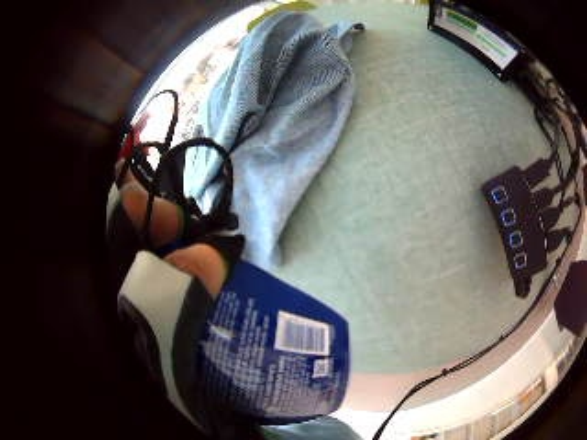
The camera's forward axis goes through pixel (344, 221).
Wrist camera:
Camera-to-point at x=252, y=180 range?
0.126 meters

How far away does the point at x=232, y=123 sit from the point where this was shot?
0.084 meters

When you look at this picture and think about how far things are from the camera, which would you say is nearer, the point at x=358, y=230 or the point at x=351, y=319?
The point at x=358, y=230

